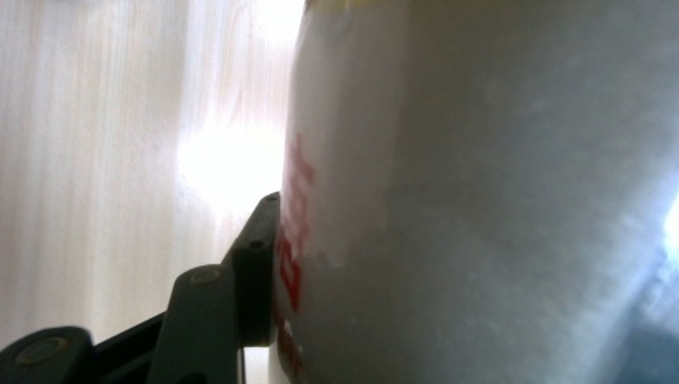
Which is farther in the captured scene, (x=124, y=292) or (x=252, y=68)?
(x=252, y=68)

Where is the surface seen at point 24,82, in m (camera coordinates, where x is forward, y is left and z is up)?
(0.129, 0.117, 0.041)

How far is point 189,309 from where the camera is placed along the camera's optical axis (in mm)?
69

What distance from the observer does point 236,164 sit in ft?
0.939

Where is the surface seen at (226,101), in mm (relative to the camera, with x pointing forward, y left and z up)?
(266, 86, 69)

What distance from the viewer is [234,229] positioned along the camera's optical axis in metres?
0.290

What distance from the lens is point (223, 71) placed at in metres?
0.261

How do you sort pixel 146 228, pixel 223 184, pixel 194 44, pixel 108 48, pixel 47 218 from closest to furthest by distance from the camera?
pixel 47 218 < pixel 108 48 < pixel 146 228 < pixel 194 44 < pixel 223 184

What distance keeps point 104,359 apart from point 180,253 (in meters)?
0.167

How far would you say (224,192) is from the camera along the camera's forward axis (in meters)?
0.272

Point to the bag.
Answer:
(481, 199)

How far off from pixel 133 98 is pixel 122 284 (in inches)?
3.80

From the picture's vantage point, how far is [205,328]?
6.4cm

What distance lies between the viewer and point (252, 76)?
0.998 ft

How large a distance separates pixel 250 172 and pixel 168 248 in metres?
0.115

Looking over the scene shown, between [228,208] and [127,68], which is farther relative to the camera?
[228,208]

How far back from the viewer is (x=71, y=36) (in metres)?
0.145

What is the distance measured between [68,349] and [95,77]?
0.141 m
